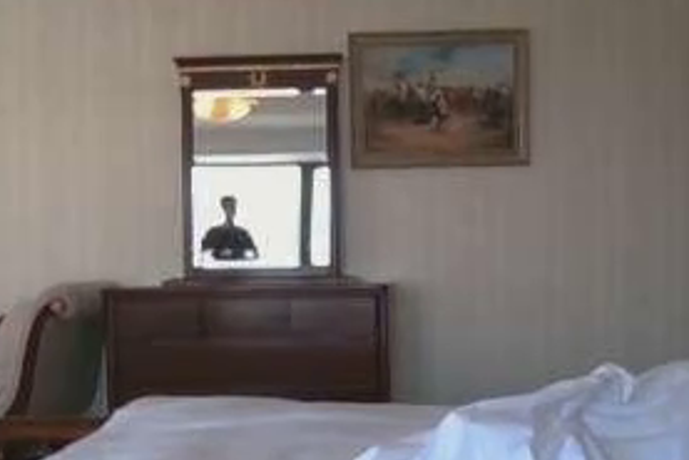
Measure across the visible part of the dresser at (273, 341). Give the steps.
Physical size ≈ 114.7 cm
Edges: (105, 345), (388, 339)
Apparent size = √((388 - 105)² + (345 - 339)²) = 283 px
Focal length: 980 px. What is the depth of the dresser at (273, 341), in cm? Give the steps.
Depth = focal length × physical size / apparent size = 980 × 114.7 / 283 = 397.2 cm
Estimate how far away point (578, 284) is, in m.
4.386
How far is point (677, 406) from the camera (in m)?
1.099
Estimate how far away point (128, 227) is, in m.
4.415
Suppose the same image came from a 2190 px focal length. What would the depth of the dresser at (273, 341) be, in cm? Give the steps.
Depth = focal length × physical size / apparent size = 2190 × 114.7 / 283 = 887.6 cm
